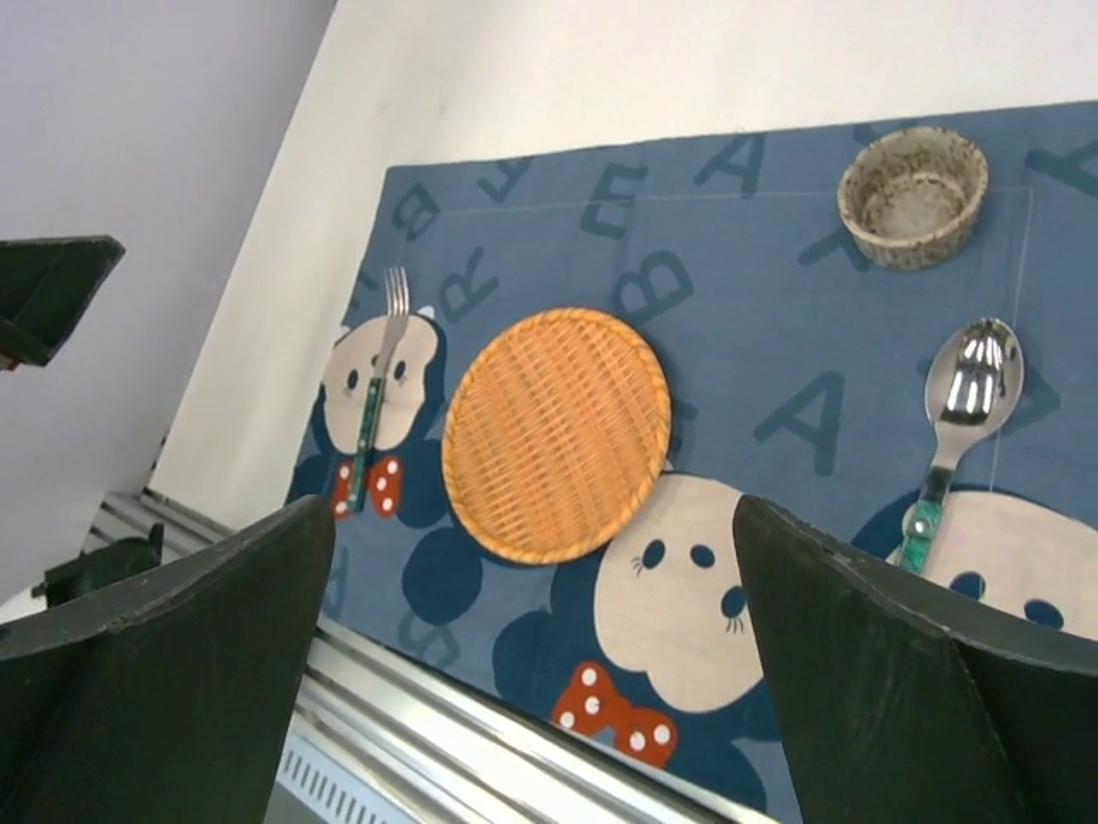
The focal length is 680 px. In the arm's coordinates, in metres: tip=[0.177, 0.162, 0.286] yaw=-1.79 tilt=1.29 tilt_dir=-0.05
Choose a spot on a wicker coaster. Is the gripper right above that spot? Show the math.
Wicker coaster: pixel (558, 419)
Where the gripper would land: (788, 611)
Offset right in the picture: about -0.140 m
Offset up in the picture: about 0.137 m
Picture right, in the arm's axes = (cos(yaw), sin(yaw)) = (cos(-1.79), sin(-1.79)) = (-0.217, -0.976)
Picture up, in the arm's axes = (-sin(yaw), cos(yaw)) = (0.976, -0.217)
Move = offset right * picture right + offset up * picture up = -0.140 * (-0.217, -0.976) + 0.137 * (0.976, -0.217) = (0.164, 0.107) m
Goal = tip + move = (0.177, 0.162) + (0.164, 0.107) = (0.341, 0.269) m
Length of the move = sqrt(0.164^2 + 0.107^2) = 0.196 m
Lined up (within 0.02 m)? 0.196 >= 0.02, so no
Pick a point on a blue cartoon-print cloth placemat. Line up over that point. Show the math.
Blue cartoon-print cloth placemat: pixel (795, 347)
Where the gripper would land: (788, 611)
Offset right in the picture: about 0.024 m
Offset up in the picture: about 0.153 m
Picture right, in the arm's axes = (cos(yaw), sin(yaw)) = (cos(-1.79), sin(-1.79)) = (-0.217, -0.976)
Picture up, in the arm's axes = (-sin(yaw), cos(yaw)) = (0.976, -0.217)
Move = offset right * picture right + offset up * picture up = 0.024 * (-0.217, -0.976) + 0.153 * (0.976, -0.217) = (0.144, -0.057) m
Goal = tip + move = (0.177, 0.162) + (0.144, -0.057) = (0.321, 0.105) m
Length of the move = sqrt(0.144^2 + (-0.057)^2) = 0.155 m
Lined up already (within 0.02 m)? 0.155 >= 0.02, so no
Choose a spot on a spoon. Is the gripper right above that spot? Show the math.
Spoon: pixel (978, 373)
Where the gripper would land: (788, 611)
Offset right in the picture: about 0.112 m
Offset up in the picture: about 0.108 m
Picture right, in the arm's axes = (cos(yaw), sin(yaw)) = (cos(-1.79), sin(-1.79)) = (-0.217, -0.976)
Picture up, in the arm's axes = (-sin(yaw), cos(yaw)) = (0.976, -0.217)
Move = offset right * picture right + offset up * picture up = 0.112 * (-0.217, -0.976) + 0.108 * (0.976, -0.217) = (0.081, -0.133) m
Goal = tip + move = (0.177, 0.162) + (0.081, -0.133) = (0.258, 0.029) m
Length of the move = sqrt(0.081^2 + (-0.133)^2) = 0.156 m
Lined up (within 0.02 m)? 0.156 >= 0.02, so no
